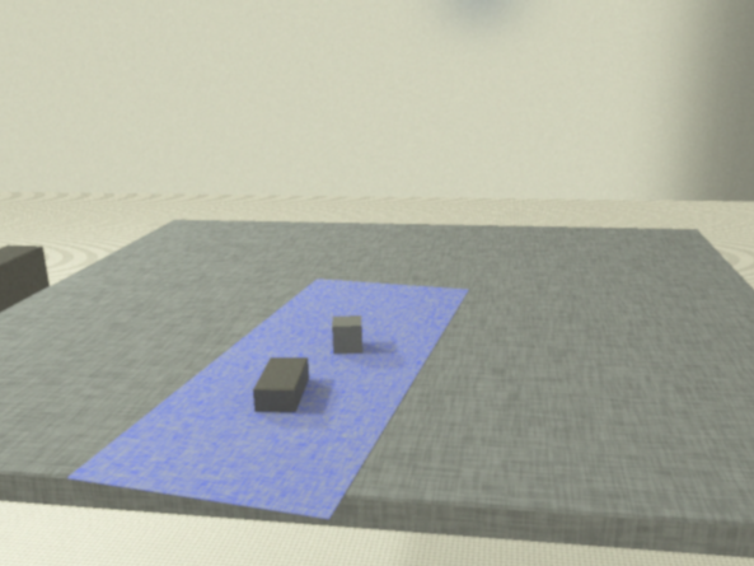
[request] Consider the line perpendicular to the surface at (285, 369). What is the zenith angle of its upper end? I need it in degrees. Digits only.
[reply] 0
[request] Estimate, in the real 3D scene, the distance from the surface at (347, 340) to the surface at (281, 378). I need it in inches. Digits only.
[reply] 5.0
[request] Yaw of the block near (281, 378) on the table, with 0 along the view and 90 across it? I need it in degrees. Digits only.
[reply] 5
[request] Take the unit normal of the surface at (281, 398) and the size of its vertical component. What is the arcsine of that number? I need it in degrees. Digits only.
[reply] 0
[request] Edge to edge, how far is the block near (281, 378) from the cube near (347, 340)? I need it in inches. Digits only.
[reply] 2.6
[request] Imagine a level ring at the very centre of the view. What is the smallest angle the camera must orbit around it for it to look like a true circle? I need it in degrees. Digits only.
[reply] 73
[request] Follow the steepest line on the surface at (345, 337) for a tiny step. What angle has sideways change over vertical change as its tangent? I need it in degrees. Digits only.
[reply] 0
